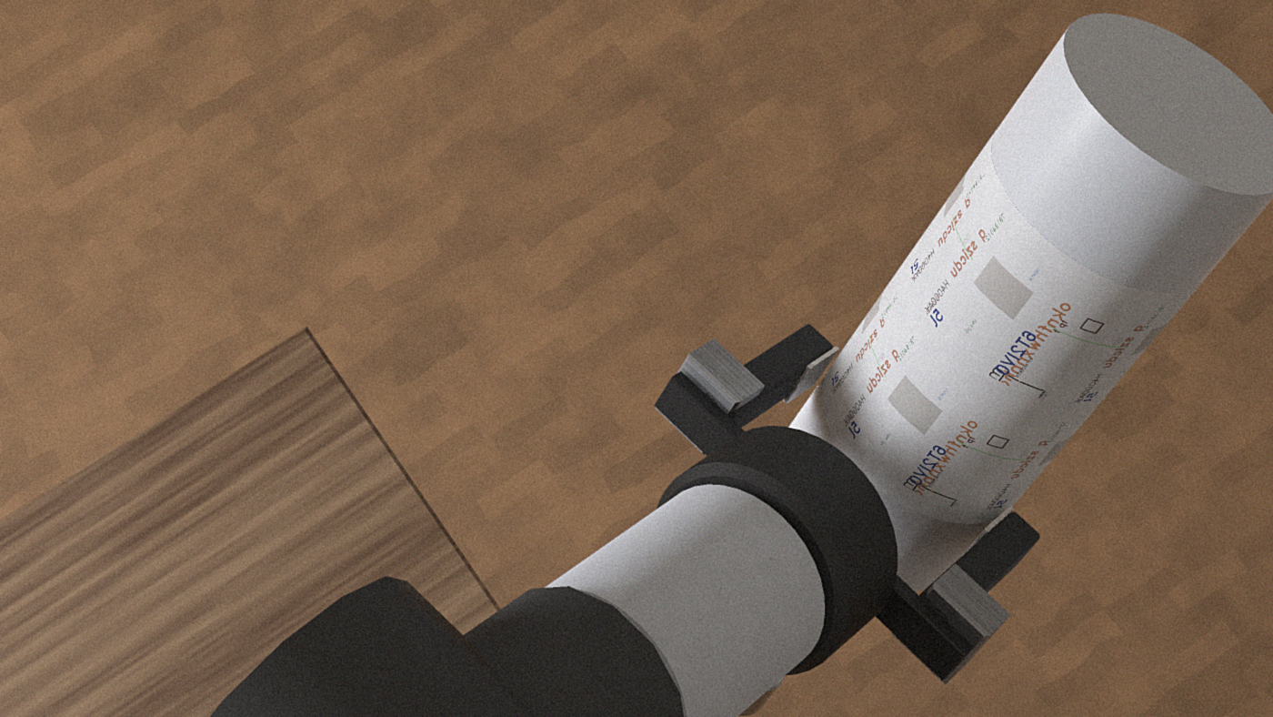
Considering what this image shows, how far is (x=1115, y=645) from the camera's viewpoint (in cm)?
183.0

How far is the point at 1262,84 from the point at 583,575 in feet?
5.46

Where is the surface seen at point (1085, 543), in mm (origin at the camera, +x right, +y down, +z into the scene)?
(419, 173, 1863)

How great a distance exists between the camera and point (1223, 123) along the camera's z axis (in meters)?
0.57

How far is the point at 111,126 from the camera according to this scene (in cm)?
202.0

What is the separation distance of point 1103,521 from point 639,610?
1.42 m

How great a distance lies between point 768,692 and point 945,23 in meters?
1.41

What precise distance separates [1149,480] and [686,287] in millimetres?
479

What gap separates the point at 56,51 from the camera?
2050 mm

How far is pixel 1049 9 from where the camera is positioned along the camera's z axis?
2.06m

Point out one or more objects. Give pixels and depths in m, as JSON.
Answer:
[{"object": "bottle", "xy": [1043, 280], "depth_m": 0.575}]

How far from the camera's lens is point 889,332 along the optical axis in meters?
0.62

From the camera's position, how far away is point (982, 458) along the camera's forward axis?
62.0 cm

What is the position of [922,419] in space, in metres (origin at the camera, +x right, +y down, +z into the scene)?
(0.089, 0.019, 0.618)

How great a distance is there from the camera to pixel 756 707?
753mm

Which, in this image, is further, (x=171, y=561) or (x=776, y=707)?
(x=776, y=707)

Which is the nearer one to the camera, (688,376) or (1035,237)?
(1035,237)

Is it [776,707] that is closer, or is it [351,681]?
[351,681]
